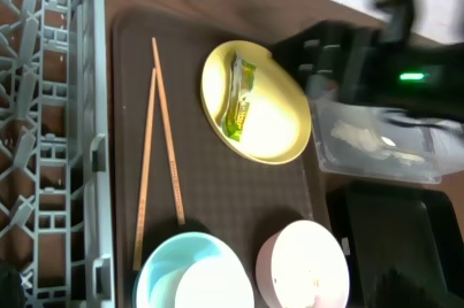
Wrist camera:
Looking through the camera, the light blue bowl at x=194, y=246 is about 368 millimetres away.
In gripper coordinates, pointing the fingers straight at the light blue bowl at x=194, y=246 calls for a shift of 1 millimetre to the left and 171 millimetres down.
